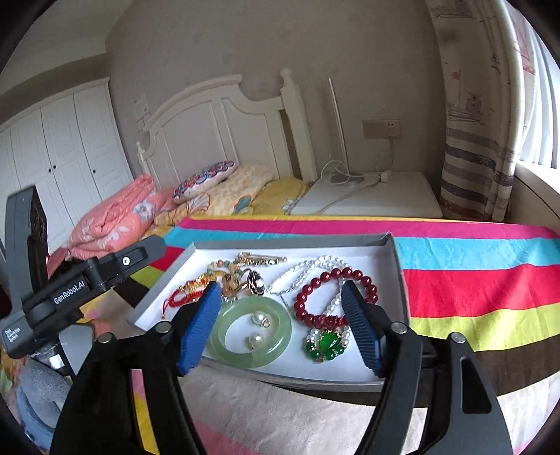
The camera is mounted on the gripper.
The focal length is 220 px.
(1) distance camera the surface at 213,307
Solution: Approx. 9.9 cm
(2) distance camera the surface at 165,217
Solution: Approx. 102.4 cm
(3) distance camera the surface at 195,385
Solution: Approx. 15.0 cm
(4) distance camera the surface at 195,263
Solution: Approx. 31.6 cm
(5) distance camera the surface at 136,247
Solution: Approx. 12.6 cm
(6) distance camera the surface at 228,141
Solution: Approx. 115.2 cm
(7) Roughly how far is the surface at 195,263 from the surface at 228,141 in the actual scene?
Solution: Approx. 102.9 cm
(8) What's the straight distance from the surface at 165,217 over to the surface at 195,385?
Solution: Approx. 104.8 cm
